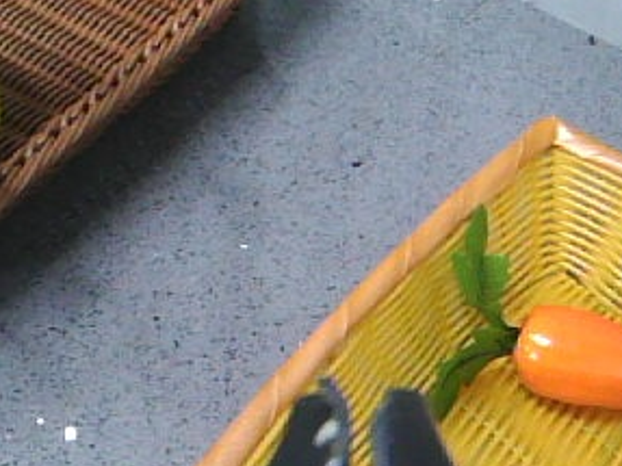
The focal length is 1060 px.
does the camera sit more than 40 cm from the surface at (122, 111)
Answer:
Yes.
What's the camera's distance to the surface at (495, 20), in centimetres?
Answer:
65.7 cm.
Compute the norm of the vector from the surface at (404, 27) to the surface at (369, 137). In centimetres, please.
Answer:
10.0 cm.
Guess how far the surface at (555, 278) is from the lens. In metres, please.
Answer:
0.513 m.
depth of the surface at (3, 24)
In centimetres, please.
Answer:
60.4 cm.
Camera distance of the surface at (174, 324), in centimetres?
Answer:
50.1 cm.
